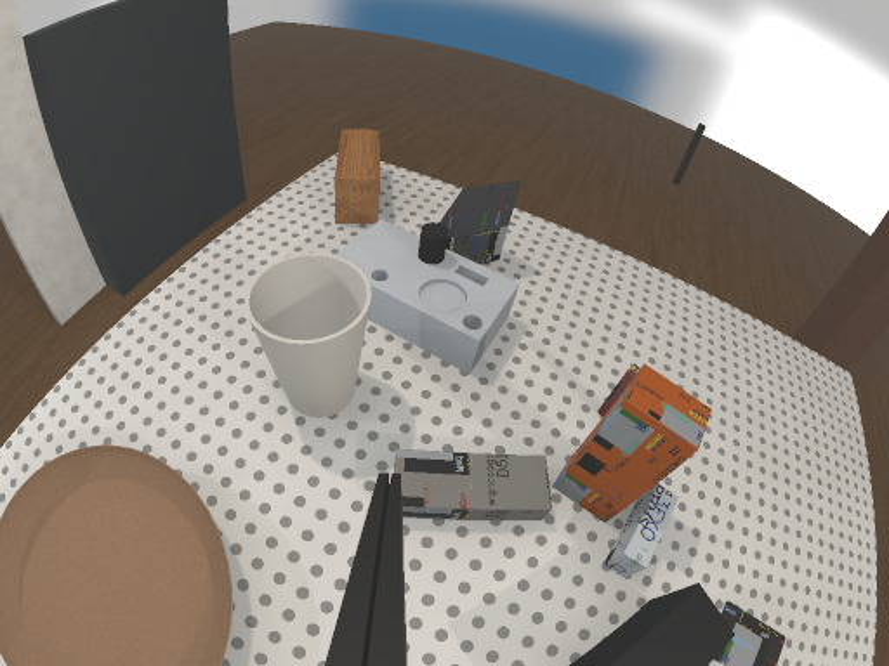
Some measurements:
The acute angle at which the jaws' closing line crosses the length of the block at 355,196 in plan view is 83 degrees.
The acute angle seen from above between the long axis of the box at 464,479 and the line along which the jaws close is 1 degree.
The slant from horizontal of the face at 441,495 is 0 degrees.
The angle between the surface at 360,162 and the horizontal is 0 degrees.
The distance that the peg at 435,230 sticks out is 3 cm.
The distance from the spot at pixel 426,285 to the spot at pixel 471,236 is 9 cm.
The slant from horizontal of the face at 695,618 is 0 degrees.
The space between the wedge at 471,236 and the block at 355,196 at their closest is 7 cm.
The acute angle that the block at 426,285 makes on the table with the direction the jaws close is 30 degrees.
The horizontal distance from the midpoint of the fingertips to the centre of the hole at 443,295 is 25 cm.
